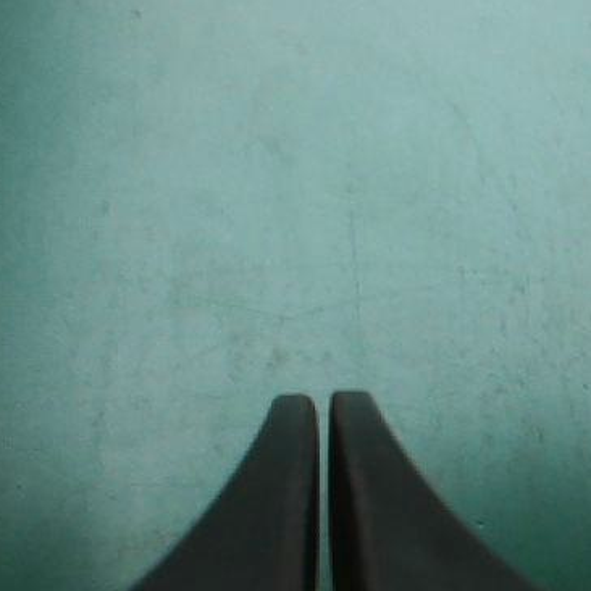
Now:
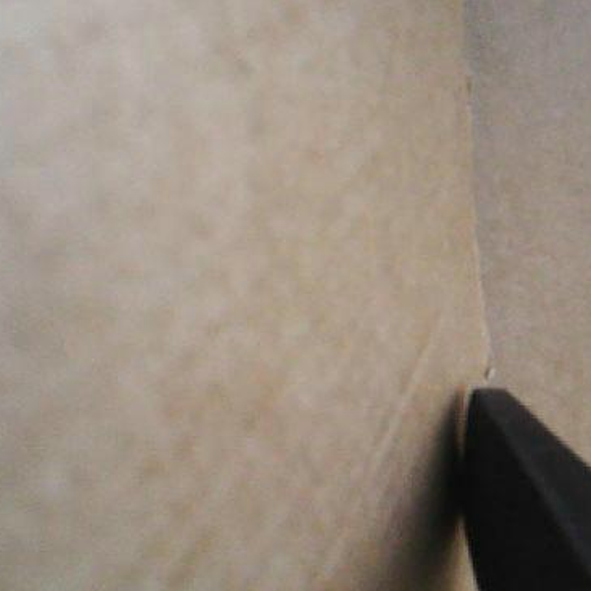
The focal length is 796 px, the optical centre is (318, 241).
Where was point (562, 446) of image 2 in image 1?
on the gripper
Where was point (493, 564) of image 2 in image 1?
on the gripper
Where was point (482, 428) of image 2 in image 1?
on the gripper
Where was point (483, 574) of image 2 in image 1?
on the gripper
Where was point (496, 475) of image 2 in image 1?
on the gripper
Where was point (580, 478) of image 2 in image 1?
on the gripper
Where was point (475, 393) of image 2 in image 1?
on the gripper
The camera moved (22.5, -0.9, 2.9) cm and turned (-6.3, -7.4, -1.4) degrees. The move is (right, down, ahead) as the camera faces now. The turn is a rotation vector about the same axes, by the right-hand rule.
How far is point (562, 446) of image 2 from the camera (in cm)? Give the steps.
Match in image 1: it moves with the camera, so can't triangulate
Depth: about 9.8 cm
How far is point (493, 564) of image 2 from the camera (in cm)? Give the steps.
Match in image 1: it moves with the camera, so can't triangulate
Depth: about 10.3 cm
